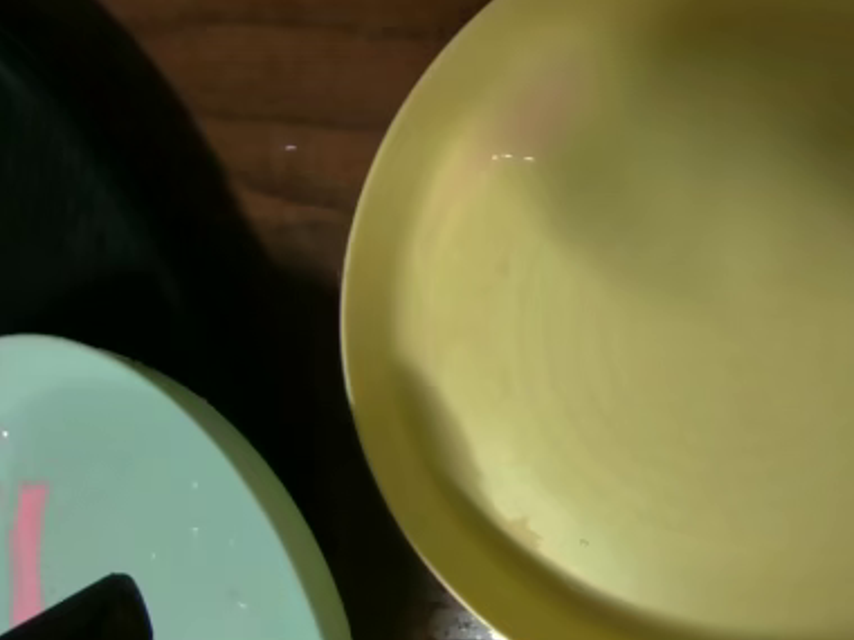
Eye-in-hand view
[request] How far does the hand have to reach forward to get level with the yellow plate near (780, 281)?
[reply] I'd say 4 inches.
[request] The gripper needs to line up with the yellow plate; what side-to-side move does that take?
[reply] Best guess: 3 inches right.
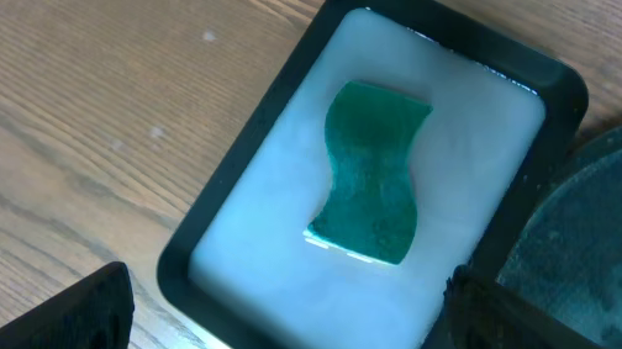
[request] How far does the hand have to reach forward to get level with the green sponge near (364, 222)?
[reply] I'd say 6 inches.
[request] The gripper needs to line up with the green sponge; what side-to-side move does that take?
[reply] Best guess: 2 inches right.
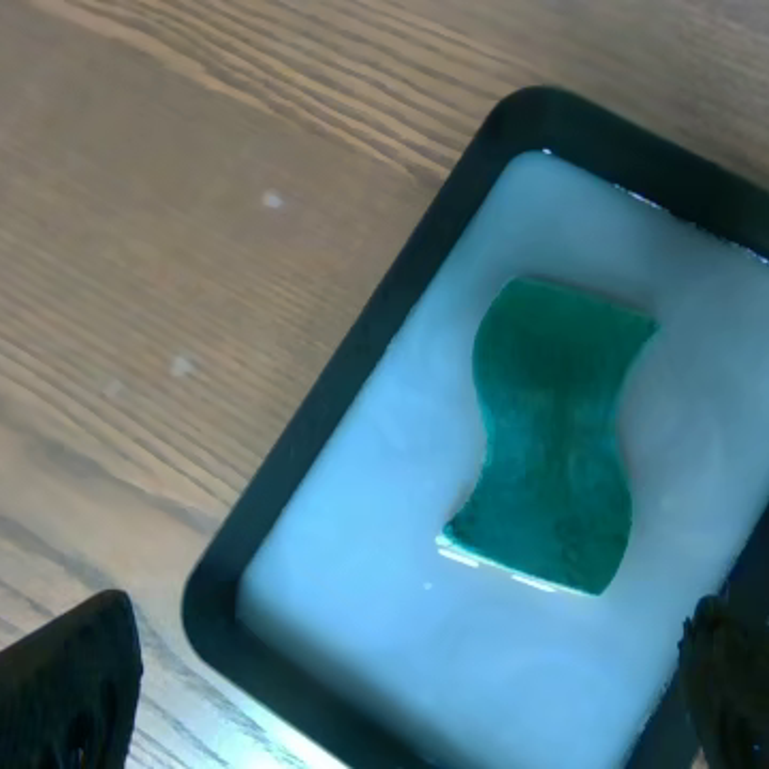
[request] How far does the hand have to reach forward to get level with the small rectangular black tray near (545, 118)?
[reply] I'd say 10 inches.
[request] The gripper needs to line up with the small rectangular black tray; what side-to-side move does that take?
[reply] Best guess: 2 inches right.
